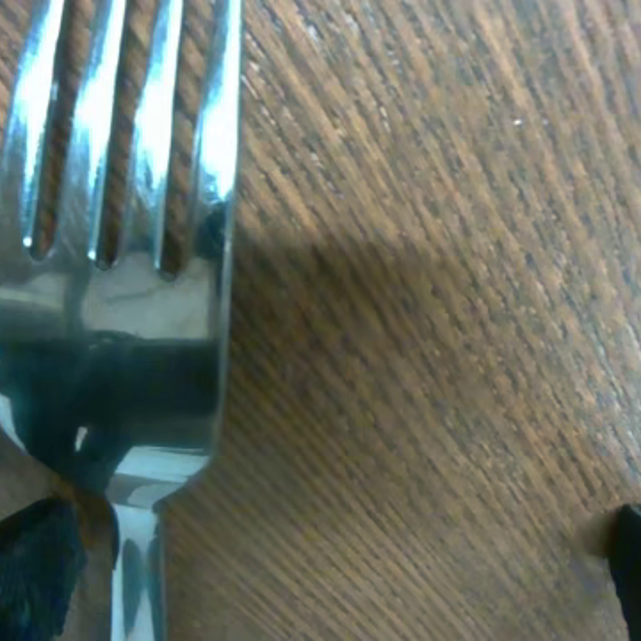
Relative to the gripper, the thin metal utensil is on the left.
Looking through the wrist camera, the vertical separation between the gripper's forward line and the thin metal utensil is 4 cm up.
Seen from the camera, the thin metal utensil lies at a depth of 7 cm.
